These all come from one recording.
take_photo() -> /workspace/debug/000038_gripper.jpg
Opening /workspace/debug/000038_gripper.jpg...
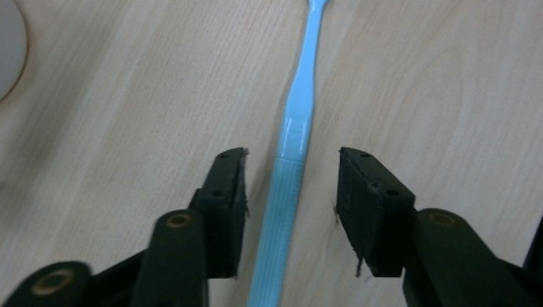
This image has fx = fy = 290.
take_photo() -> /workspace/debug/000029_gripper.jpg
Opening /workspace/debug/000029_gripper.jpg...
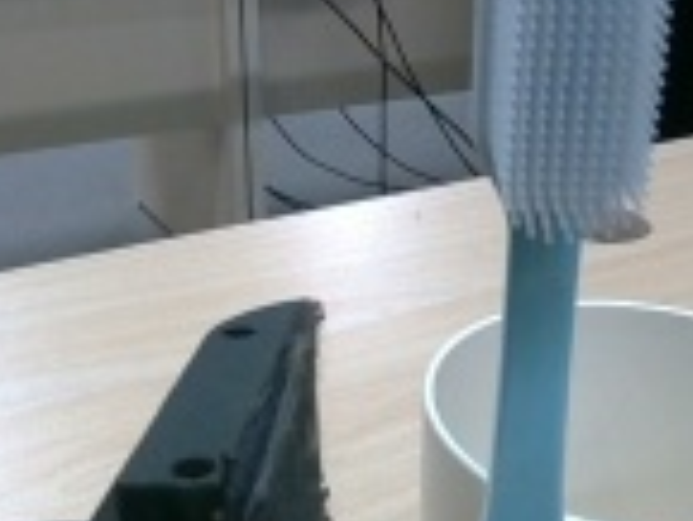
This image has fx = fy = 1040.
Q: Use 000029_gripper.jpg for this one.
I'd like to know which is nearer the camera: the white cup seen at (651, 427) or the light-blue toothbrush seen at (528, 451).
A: the light-blue toothbrush
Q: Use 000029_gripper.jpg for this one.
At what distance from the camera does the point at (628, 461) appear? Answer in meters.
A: About 0.211 metres from the camera.
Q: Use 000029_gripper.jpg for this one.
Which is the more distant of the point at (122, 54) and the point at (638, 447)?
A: The point at (122, 54).
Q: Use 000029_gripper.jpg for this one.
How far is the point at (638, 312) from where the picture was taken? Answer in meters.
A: I'd say 0.201 metres.
